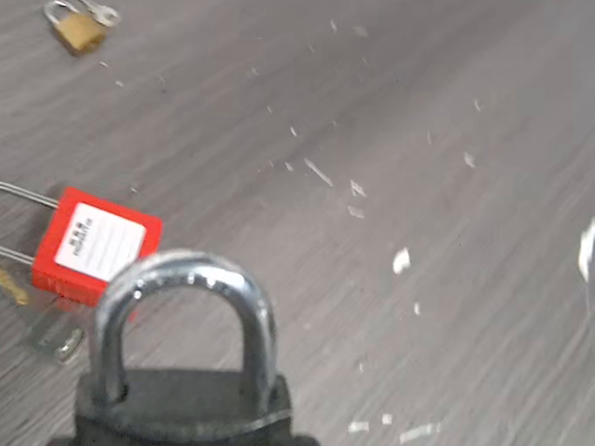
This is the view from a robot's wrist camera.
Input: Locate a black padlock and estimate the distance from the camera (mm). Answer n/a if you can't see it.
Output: (184, 438), 84 millimetres
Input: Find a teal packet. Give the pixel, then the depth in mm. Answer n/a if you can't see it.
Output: n/a
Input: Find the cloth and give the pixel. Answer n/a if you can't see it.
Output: n/a
